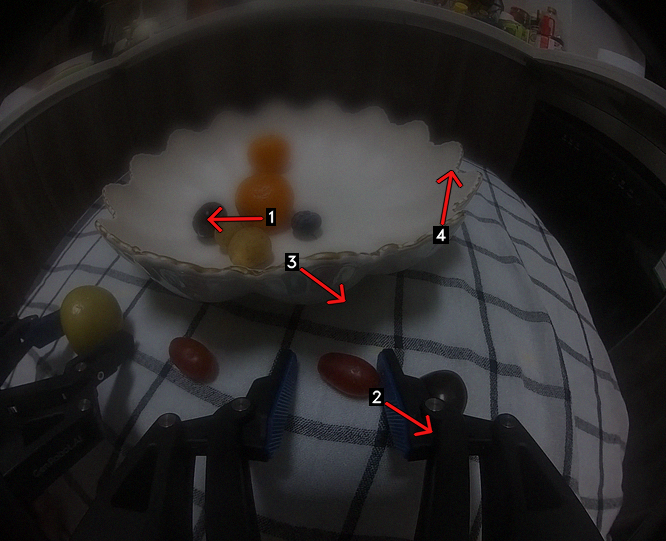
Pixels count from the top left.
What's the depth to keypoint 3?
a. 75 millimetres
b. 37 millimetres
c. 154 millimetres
c

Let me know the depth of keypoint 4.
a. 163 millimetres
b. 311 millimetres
a

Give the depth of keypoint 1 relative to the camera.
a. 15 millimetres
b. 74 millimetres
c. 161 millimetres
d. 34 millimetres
c

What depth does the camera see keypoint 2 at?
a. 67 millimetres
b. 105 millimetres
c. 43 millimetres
a

